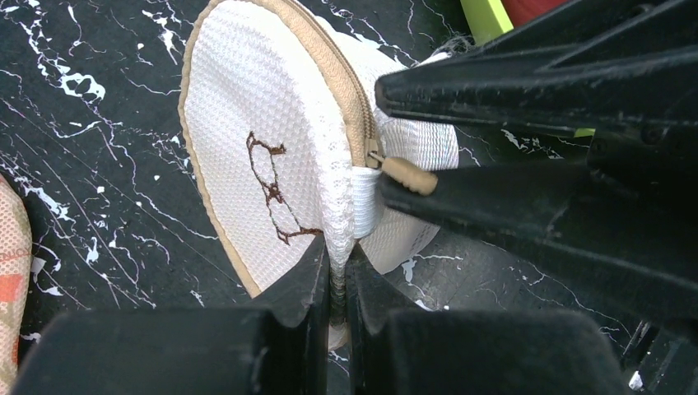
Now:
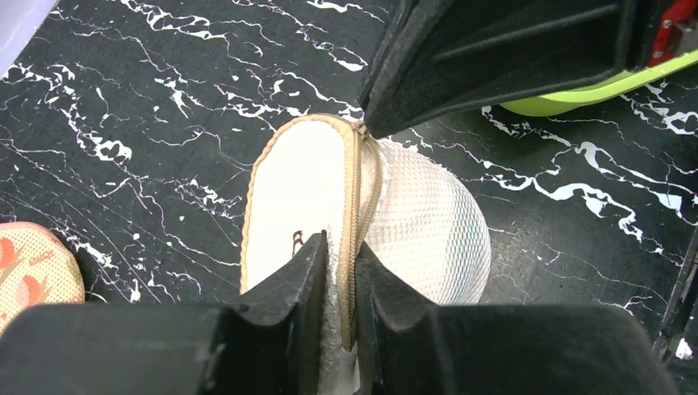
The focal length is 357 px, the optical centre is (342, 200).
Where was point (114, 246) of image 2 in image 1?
[72, 196]
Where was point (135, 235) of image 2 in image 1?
[99, 188]
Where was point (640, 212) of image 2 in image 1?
hidden
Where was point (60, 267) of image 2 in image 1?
[4, 212]
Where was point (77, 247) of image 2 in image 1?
[27, 190]
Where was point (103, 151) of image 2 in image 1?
[70, 83]
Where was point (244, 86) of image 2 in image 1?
hidden
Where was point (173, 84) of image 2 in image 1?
[163, 21]
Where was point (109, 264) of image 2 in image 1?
[65, 216]
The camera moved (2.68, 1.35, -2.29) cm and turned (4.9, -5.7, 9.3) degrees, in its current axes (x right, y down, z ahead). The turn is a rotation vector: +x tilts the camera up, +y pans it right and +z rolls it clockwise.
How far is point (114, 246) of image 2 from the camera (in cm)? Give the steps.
Match in image 1: (72, 196)
Lens distortion: small
Without the rotation = (72, 196) rotated by (-4.9, 5.7, -9.3) degrees = (127, 264)
Shift in y = 264 − 246 = 18 px
Pixels from centre = 264 − 200 = 64 px
Depth = (focal length × move down − pixels from centre × move ahead) ÷ shift = (357 × 1.35 − 64 × (-2.29)) ÷ 18 = (481.95 − (-146.56)) ÷ 18 = 628.51 ÷ 18 = 34.9 cm
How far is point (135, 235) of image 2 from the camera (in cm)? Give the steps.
Match in image 1: (99, 188)
Lens distortion: small
Without the rotation = (99, 188) rotated by (-4.9, 5.7, -9.3) degrees = (150, 253)
Shift in y = 253 − 235 = 18 px
Pixels from centre = 253 − 200 = 53 px
Depth = (focal length × move down − pixels from centre × move ahead) ÷ shift = (357 × 1.35 − 53 × (-2.29)) ÷ 18 = (481.95 − (-121.37)) ÷ 18 = 603.32 ÷ 18 = 33.5 cm
